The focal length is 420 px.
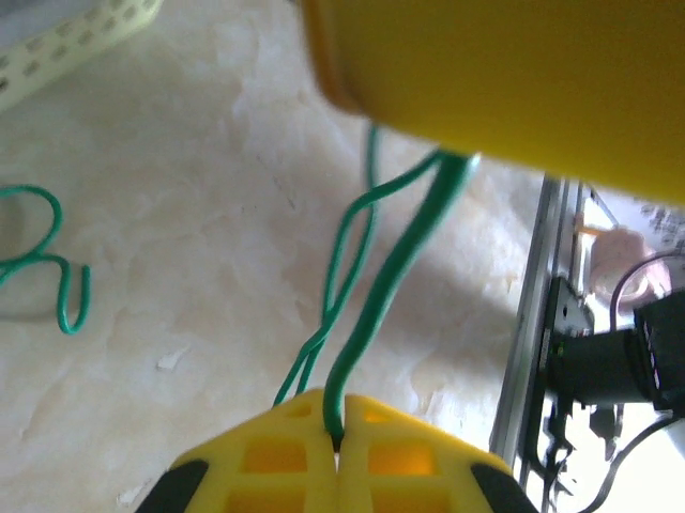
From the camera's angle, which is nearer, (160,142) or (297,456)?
(297,456)

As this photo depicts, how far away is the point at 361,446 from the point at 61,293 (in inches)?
5.58

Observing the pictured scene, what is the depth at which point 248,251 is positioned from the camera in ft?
0.74

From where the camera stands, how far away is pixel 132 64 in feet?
0.71

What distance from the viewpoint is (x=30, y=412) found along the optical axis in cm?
15.2

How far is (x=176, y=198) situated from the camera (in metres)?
0.21

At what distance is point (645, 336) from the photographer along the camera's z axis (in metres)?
0.31

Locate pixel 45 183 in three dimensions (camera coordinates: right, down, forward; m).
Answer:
(-0.123, -0.033, 0.177)

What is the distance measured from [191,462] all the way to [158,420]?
0.428ft

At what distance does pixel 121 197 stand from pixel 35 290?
55 millimetres

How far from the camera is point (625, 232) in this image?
0.47 metres

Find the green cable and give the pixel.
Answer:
(382, 300)

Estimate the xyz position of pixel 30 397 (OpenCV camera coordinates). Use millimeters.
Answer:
(-112, 50, 153)

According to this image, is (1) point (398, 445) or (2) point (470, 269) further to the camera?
(2) point (470, 269)

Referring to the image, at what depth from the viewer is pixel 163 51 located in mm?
231

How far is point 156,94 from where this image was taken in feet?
0.72

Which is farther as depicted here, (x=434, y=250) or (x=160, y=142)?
(x=434, y=250)

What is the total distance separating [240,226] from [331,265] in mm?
58
